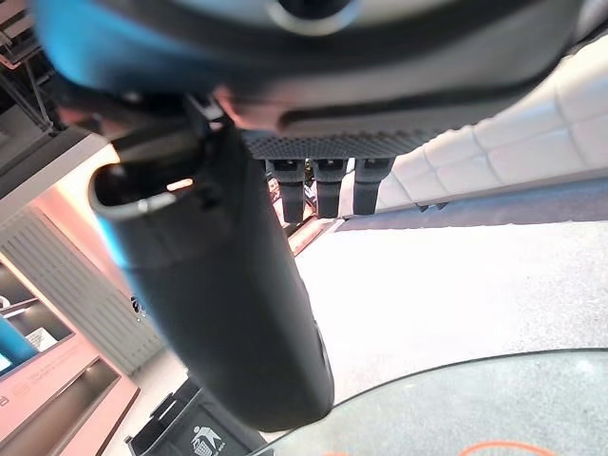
Compared with the surface at (x=132, y=168), is the surface at (x=379, y=394) closer to the camera? True or false? False.
Estimate the camera's range to the surface at (x=156, y=193). (Unit: centimetres) Roughly 6.0 centimeters.
Compare the depth of the surface at (x=235, y=294) and the surface at (x=455, y=299). Which is farther? The surface at (x=455, y=299).
